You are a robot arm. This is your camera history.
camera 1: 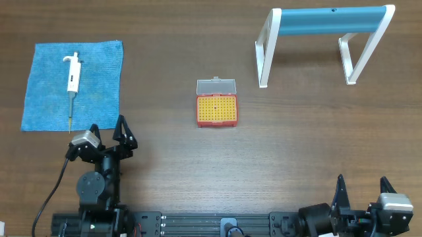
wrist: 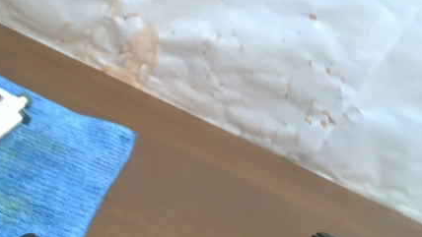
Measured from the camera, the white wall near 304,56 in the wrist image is 58.9cm away.
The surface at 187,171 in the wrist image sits 44.7cm from the camera.
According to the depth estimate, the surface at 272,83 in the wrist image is 60.5cm from the camera.
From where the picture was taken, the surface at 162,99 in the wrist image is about 61.4cm away.
